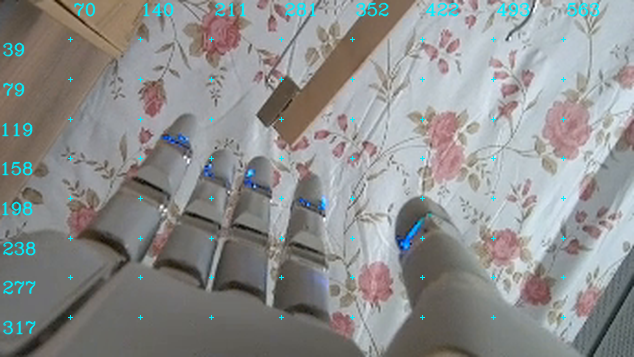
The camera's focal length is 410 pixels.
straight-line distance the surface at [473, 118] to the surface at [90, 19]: 59.7 cm
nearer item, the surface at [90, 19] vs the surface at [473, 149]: the surface at [90, 19]
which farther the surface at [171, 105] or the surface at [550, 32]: the surface at [550, 32]
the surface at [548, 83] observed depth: 71.7 cm
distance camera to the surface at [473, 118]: 68.9 cm
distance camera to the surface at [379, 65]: 64.2 cm
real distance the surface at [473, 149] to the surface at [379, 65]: 19.8 cm
